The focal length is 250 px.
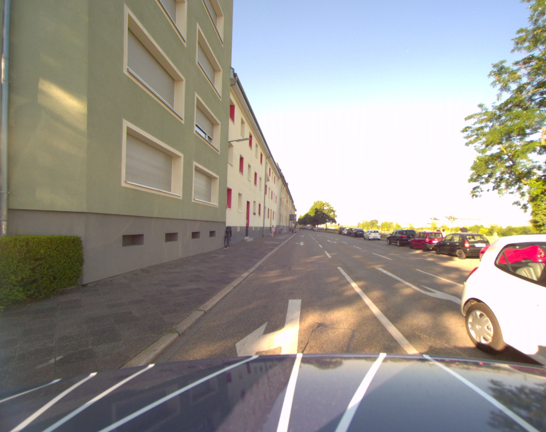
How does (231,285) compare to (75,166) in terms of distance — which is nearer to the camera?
(75,166)

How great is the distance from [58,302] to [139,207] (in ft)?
10.1

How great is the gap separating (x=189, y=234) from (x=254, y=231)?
14744mm

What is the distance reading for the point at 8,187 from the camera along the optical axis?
528 centimetres

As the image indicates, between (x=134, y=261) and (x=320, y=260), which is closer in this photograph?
(x=134, y=261)

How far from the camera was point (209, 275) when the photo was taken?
8.21 metres

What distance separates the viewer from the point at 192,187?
10.8 meters

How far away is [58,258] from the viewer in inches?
200

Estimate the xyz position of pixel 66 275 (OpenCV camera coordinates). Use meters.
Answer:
(-3.94, 1.16, 5.18)

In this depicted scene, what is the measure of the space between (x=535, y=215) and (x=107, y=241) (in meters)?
21.9

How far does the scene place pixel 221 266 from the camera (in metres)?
9.92

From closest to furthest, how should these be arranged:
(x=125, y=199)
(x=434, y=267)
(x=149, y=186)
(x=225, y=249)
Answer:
(x=125, y=199) < (x=149, y=186) < (x=434, y=267) < (x=225, y=249)

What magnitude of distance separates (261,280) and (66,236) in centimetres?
469

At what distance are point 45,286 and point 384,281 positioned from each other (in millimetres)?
7834

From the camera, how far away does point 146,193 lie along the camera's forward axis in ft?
25.8

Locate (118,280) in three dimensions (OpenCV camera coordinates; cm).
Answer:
(-399, 170, 687)

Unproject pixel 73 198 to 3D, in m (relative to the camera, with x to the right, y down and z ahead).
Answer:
(-4.12, -0.33, 5.72)

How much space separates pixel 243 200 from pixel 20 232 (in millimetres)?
15547

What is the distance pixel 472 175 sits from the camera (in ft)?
54.6

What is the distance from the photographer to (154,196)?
8.31 metres

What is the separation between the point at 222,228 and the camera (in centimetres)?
1491

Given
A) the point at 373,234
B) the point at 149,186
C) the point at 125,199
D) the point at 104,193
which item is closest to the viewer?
the point at 104,193

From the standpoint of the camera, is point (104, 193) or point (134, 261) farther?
point (134, 261)
